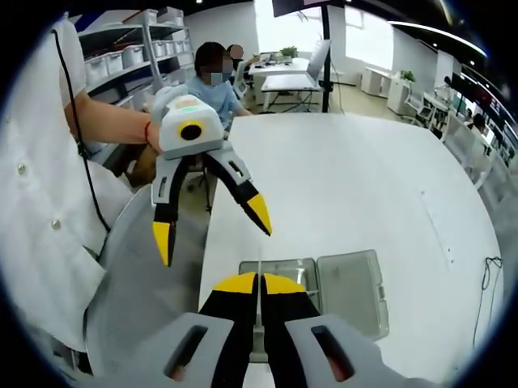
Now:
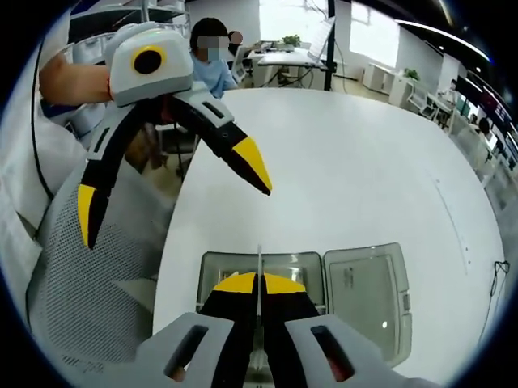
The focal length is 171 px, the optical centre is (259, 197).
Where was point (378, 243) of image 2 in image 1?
[359, 250]
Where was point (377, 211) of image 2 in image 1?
[362, 225]
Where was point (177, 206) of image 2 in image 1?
[209, 230]
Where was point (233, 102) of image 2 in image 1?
[241, 131]
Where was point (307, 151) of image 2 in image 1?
[307, 179]
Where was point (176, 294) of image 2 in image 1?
hidden
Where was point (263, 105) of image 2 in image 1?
[268, 134]
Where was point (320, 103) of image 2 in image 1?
[319, 127]
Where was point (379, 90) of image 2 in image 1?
[377, 95]
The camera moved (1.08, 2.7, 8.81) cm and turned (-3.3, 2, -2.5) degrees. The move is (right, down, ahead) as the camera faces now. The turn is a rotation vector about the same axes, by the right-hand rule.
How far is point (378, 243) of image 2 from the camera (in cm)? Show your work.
Same point in image 1: (359, 250)
Lens distortion: too large to triangulate
Estimated depth ~ 19.3 cm
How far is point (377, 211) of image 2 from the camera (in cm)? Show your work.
Same point in image 1: (362, 225)
Lens distortion: too large to triangulate
Estimated depth ~ 22.4 cm
